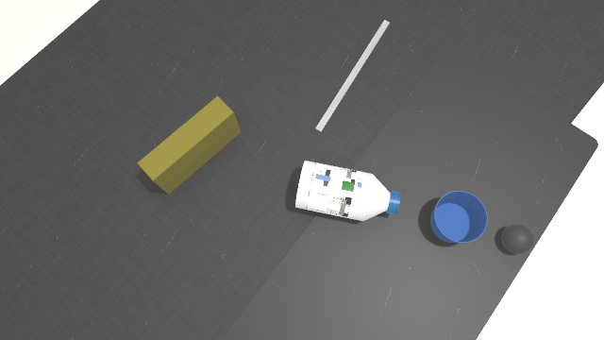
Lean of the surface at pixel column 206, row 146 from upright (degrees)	0
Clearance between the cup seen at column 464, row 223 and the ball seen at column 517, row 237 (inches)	1.4
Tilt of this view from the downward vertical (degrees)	16
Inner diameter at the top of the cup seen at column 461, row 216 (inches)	2.6
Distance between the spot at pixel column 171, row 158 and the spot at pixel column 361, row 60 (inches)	12.7
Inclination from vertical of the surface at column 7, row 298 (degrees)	90
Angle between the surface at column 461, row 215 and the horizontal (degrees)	1
